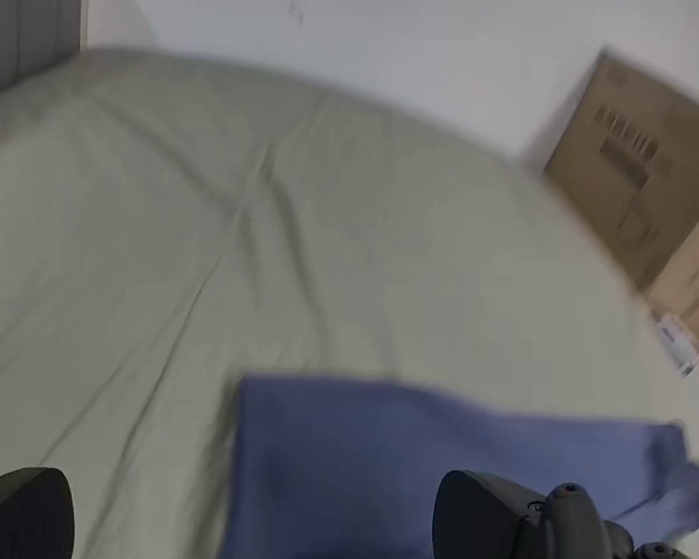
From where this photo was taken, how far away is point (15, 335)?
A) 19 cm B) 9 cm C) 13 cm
A
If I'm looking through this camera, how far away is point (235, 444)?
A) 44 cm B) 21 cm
B
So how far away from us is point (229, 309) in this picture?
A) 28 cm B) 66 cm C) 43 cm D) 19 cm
A
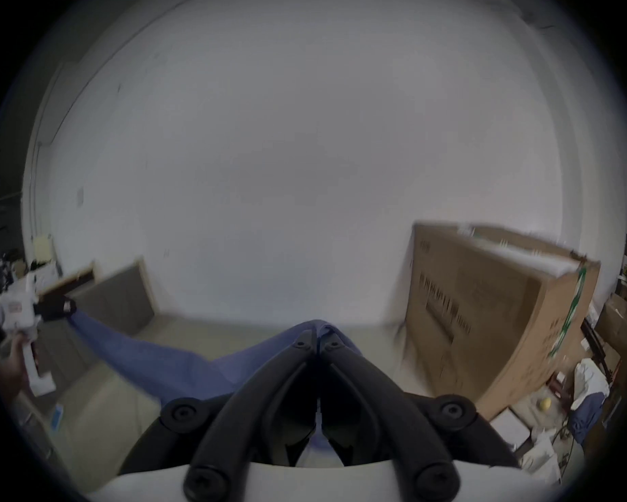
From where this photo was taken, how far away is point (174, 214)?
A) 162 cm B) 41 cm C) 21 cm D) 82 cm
D
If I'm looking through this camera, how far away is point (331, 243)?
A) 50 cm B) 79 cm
B
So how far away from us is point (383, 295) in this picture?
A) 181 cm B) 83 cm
B
